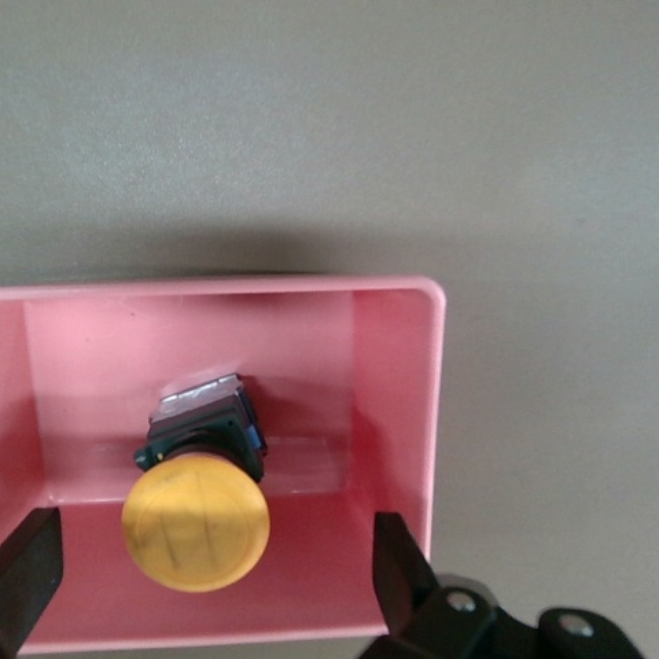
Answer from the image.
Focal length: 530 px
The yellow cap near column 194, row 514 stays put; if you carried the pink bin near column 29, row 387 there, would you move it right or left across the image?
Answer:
right
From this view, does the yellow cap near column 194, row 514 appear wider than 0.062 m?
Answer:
No.
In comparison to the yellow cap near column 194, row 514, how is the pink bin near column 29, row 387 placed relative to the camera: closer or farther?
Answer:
farther
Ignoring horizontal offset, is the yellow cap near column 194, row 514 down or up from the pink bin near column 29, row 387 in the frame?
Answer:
down
